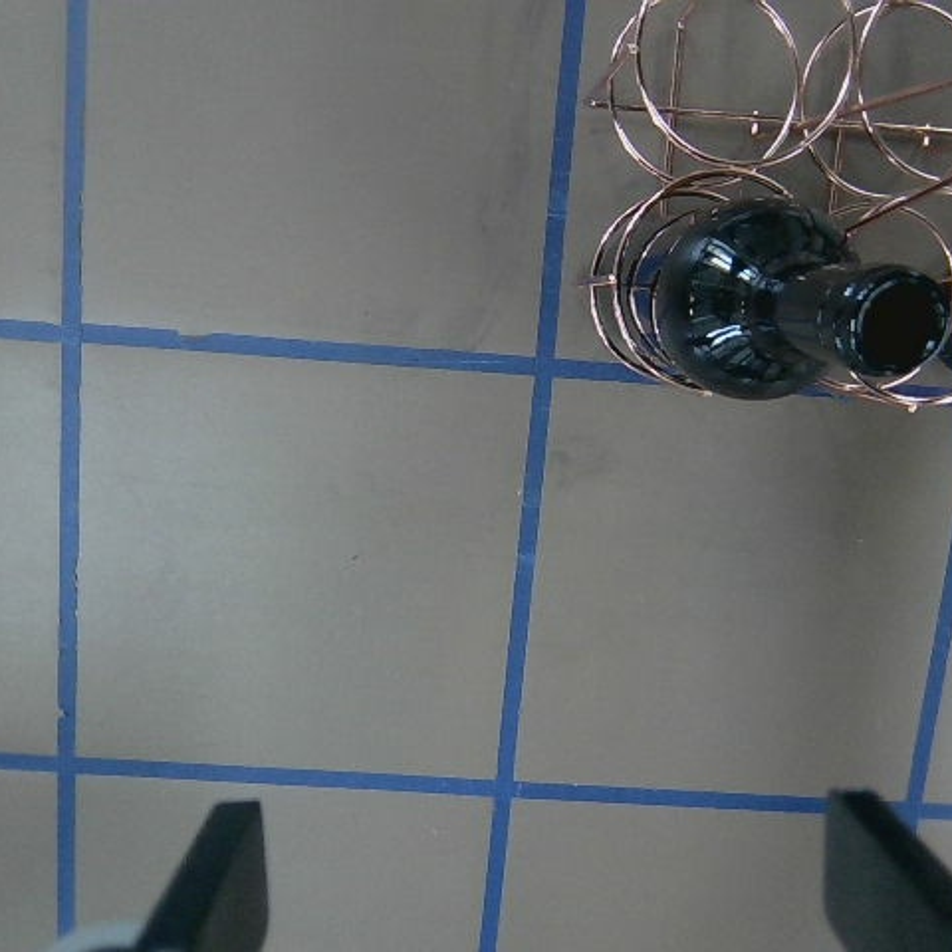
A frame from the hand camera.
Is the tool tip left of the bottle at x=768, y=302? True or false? True.
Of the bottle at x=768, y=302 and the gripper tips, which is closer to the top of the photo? The bottle at x=768, y=302 is nearer the top of the photo than the gripper tips.
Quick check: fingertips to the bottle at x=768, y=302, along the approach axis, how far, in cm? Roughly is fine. Looks like 14 centimetres.
